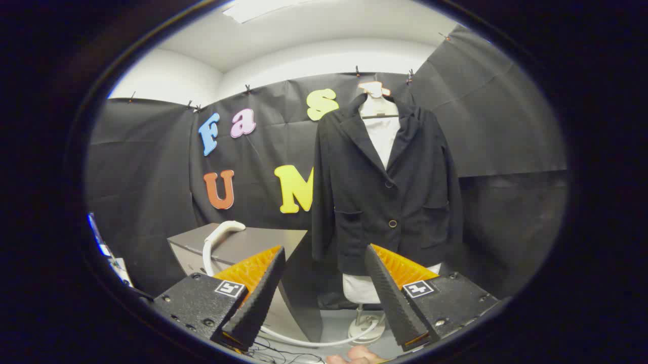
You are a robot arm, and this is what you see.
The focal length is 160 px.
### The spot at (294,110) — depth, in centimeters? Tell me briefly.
91.1 cm.

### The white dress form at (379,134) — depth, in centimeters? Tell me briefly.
45.8 cm.

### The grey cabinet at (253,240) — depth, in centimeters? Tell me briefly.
51.7 cm.

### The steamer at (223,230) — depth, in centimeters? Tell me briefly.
50.4 cm.

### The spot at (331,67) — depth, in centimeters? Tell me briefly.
93.5 cm.

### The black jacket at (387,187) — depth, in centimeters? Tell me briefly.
42.7 cm.

